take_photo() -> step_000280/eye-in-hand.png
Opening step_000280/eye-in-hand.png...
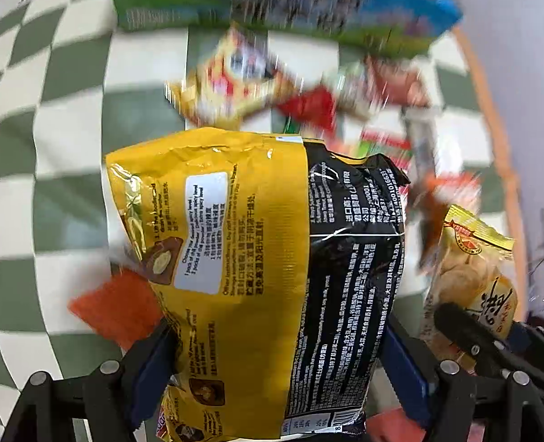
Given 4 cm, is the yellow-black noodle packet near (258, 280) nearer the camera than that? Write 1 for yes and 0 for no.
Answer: 0
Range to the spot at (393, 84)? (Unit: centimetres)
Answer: 28.4 cm
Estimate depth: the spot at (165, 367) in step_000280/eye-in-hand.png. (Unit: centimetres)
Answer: 8.6 cm
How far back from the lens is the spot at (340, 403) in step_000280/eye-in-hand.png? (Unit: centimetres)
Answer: 9.9 cm
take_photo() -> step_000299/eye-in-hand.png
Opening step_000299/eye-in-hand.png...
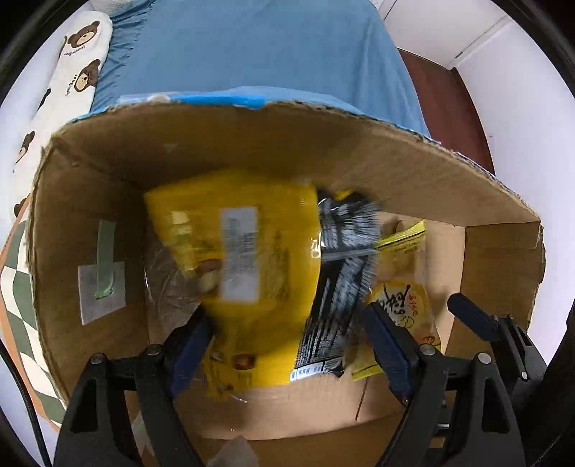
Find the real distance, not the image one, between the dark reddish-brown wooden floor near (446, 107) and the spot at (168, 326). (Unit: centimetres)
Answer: 172.3 cm
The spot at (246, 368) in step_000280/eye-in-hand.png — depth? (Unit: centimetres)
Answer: 9.0 cm
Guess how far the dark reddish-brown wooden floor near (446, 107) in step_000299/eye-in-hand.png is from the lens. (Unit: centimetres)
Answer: 98.7 cm
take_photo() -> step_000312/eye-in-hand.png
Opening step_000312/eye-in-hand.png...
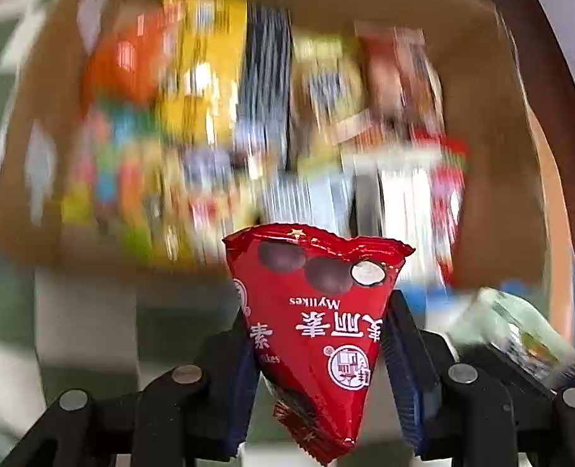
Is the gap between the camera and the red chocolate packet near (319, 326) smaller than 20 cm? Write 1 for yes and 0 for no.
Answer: 1
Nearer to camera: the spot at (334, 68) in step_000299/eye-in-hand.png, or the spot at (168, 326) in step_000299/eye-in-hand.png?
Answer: the spot at (168, 326) in step_000299/eye-in-hand.png
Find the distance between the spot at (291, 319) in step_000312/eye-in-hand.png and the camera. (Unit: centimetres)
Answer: 9.8 cm
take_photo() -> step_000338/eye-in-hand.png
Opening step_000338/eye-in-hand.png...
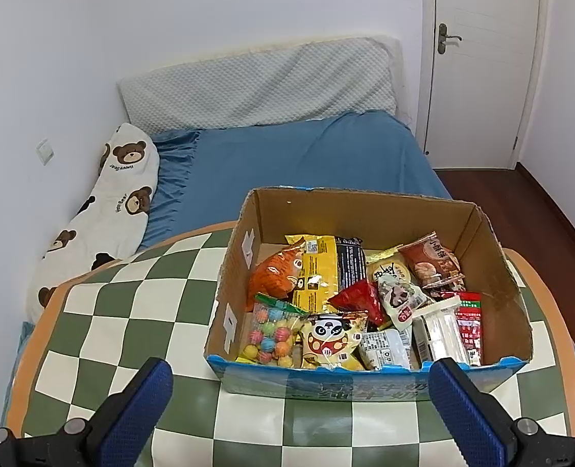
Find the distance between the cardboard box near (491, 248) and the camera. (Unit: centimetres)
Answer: 40.2 cm
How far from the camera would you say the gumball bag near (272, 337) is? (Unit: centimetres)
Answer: 33.8 cm
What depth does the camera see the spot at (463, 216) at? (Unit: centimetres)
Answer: 46.3 cm
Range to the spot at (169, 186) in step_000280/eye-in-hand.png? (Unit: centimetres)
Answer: 8.5 cm
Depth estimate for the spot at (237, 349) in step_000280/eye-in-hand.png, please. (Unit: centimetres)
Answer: 8.8 cm
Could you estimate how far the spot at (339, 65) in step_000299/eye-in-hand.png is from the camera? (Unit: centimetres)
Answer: 51.5 cm
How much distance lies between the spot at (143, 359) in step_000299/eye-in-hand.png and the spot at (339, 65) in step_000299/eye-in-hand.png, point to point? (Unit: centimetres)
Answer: 77.9 cm
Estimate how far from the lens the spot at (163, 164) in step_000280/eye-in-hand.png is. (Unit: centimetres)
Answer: 8.6 cm
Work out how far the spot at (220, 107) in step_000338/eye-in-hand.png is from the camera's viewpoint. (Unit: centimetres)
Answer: 163.6 cm
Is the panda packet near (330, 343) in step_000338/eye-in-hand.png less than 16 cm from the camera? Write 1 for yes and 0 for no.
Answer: 0
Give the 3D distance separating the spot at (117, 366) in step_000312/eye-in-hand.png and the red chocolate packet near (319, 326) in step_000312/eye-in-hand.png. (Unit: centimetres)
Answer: 23.0 cm
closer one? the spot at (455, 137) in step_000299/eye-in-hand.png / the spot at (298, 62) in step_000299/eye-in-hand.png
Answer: the spot at (298, 62) in step_000299/eye-in-hand.png
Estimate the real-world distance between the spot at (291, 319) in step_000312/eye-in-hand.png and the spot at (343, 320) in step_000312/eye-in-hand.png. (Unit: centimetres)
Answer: 1.3 cm
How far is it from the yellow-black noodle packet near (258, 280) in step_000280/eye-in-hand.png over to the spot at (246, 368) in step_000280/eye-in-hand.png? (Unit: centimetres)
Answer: 3.5 cm
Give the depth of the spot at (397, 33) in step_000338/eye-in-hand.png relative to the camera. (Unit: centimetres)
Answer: 126.7 cm
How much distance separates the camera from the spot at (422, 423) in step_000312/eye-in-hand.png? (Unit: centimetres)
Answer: 6.9 cm
